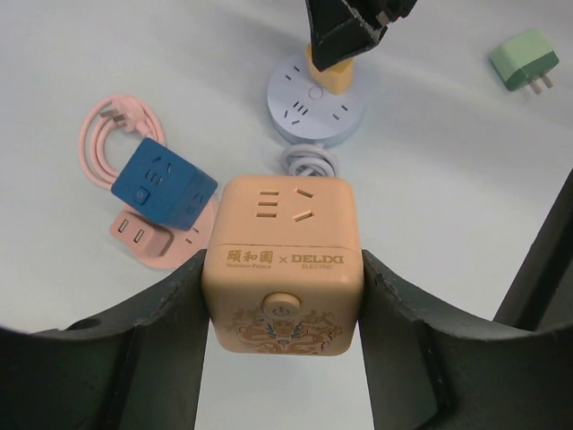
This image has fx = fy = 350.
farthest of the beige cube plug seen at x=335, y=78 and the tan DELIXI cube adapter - The beige cube plug
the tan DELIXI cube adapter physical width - 5.3 cm
